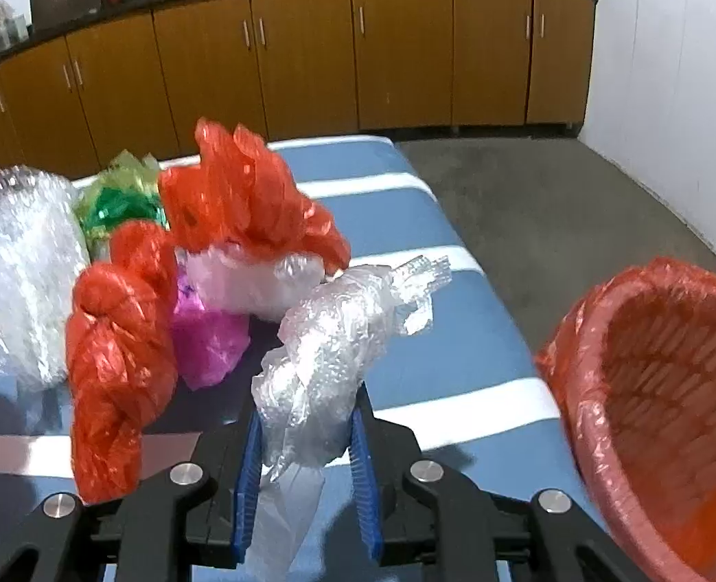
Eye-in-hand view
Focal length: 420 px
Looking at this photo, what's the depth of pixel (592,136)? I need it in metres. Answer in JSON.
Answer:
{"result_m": 1.77}
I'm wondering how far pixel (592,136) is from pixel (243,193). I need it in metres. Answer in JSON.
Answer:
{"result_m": 2.13}
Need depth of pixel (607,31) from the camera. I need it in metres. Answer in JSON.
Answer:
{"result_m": 1.41}
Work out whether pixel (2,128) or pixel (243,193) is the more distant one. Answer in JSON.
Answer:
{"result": "pixel (2,128)"}
